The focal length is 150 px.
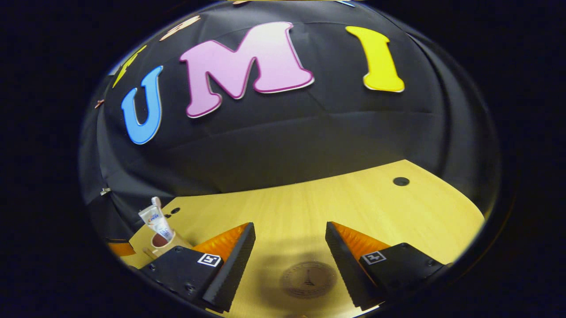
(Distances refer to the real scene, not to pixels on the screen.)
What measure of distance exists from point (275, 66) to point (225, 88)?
0.470ft

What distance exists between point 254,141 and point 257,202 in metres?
0.212

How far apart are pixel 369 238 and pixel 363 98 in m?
0.392

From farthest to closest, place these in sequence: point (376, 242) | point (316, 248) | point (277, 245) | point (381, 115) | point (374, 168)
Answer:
point (374, 168) → point (381, 115) → point (277, 245) → point (316, 248) → point (376, 242)

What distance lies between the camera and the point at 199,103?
31.2 cm

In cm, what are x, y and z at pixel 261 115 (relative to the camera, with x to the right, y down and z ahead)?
(-5.8, -14.2, 34.7)

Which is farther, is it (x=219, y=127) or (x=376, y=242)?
(x=219, y=127)

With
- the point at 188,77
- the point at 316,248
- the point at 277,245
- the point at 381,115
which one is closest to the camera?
the point at 316,248

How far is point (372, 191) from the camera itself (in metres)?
0.319

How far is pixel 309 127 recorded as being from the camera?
0.369 meters

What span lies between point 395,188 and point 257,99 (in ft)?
1.485

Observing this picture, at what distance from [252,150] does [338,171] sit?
28.6 centimetres

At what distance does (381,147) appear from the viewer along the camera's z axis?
1.289ft

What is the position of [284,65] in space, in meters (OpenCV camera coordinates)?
(0.001, -0.278, 0.278)

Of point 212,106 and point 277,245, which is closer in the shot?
point 277,245

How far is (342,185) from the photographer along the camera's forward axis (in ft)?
1.292

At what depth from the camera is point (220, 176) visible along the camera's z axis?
1.538ft

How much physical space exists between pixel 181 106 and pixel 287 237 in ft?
1.595

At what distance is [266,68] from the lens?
0.281 meters

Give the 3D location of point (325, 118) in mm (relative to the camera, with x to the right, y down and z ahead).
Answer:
(112, -137, 354)

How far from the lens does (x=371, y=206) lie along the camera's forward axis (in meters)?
0.269

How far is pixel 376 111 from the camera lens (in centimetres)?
33.2

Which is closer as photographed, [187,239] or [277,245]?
[277,245]
